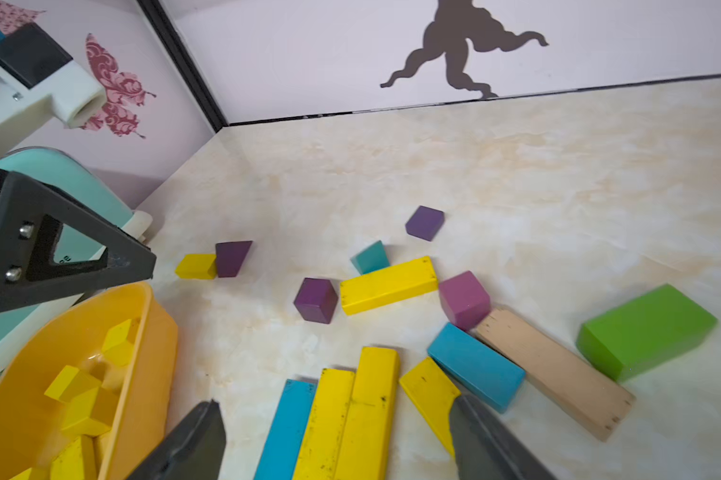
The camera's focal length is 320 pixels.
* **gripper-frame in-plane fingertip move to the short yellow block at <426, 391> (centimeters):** right by 6.3, then down by 10.5
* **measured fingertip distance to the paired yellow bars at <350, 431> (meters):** 0.152
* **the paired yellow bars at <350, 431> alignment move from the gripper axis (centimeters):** right by 0.9, then down by 12.8
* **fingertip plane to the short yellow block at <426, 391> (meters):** 0.094
